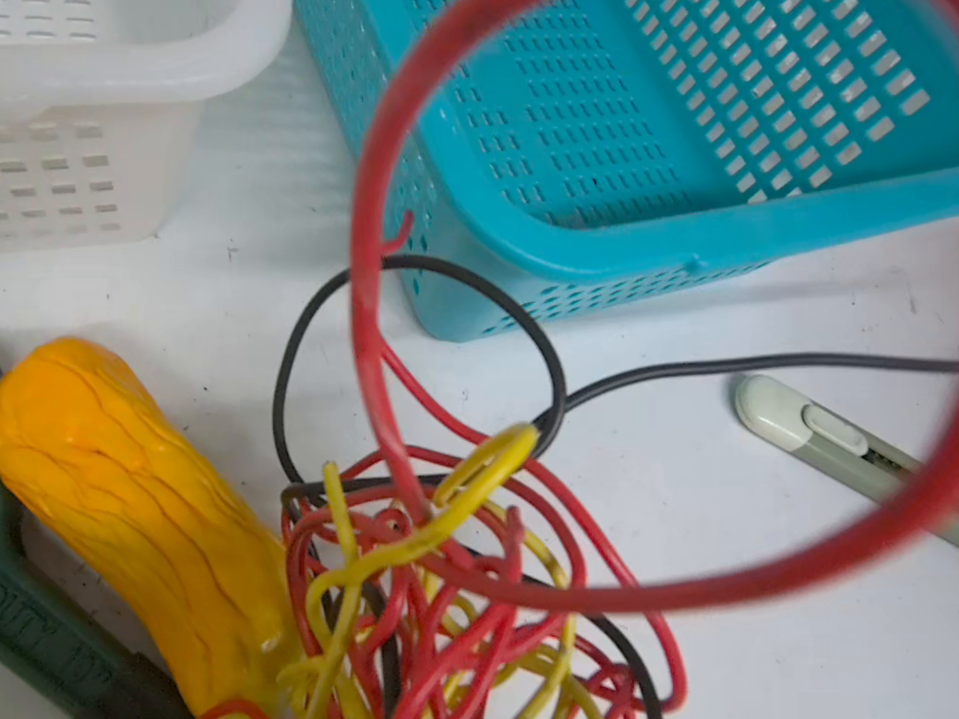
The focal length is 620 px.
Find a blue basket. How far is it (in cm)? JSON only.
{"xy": [724, 113], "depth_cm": 32.4}
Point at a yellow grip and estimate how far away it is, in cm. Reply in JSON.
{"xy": [90, 456], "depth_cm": 16.5}
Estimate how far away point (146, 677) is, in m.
0.172
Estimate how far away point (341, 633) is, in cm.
9.8
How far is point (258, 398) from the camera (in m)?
0.227
